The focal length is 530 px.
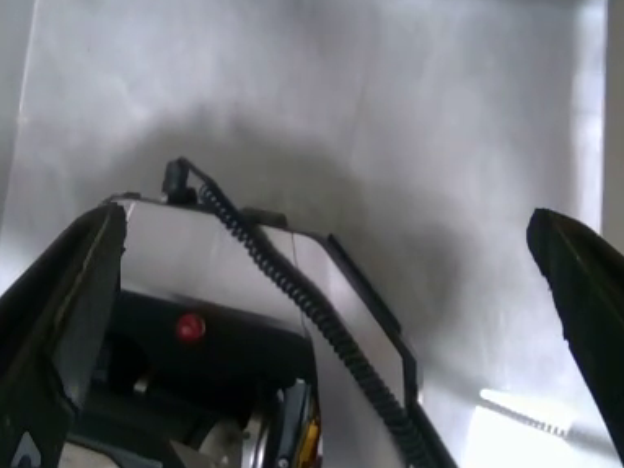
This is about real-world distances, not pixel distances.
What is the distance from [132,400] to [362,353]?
26.9 cm

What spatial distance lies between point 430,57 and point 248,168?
0.30m

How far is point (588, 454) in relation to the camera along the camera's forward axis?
74.6 centimetres

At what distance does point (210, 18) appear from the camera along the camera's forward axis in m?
0.79

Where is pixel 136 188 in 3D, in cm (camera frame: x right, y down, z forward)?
(-27.7, -7.2, 83.2)

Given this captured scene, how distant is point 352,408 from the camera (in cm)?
60.0

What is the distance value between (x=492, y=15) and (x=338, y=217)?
34.2cm

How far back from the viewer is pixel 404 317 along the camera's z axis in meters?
0.78

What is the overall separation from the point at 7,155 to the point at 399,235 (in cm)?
65.5

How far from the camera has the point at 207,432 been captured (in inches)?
21.54

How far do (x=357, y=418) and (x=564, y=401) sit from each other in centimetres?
33.5

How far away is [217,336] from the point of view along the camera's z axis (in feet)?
2.14

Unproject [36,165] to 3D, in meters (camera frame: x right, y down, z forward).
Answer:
(-0.460, -0.114, 0.872)

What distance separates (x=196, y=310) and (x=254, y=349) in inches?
3.47

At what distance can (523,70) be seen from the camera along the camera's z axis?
0.72m

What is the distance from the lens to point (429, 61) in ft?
2.42

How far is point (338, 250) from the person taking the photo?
26.54 inches

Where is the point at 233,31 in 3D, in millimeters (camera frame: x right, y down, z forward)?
(-116, -300, 787)
